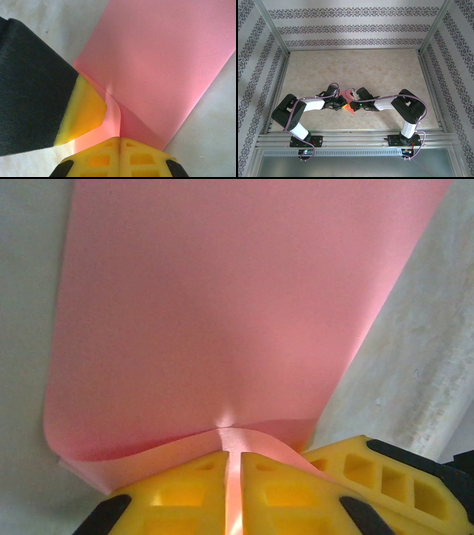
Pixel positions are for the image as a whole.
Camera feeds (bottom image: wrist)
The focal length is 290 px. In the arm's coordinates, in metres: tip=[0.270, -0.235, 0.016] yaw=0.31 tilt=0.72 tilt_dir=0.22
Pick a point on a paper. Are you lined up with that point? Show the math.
Paper: at (222, 305)
Where the gripper would land if lowered straight down: (228, 459)
Error right in the image ≈ -0.002 m
Error up in the image ≈ 0.053 m
Image right, in the arm's axes = (cos(yaw), sin(yaw)) = (cos(0.31), sin(0.31)) = (0.952, 0.305)
Image up, in the arm's axes = (-sin(yaw), cos(yaw)) = (-0.305, 0.952)
Move = error right · image right + error up · image up = -0.002 · (0.952, 0.305) + 0.053 · (-0.305, 0.952) = (-0.018, 0.050) m
Target = tip + move = (0.270, -0.235) + (-0.018, 0.050) = (0.252, -0.185) m
Distance to move = √((-0.018)² + 0.050²) = 0.053 m
Lined up (within 0.02 m)? 0.053 ≥ 0.02, so no
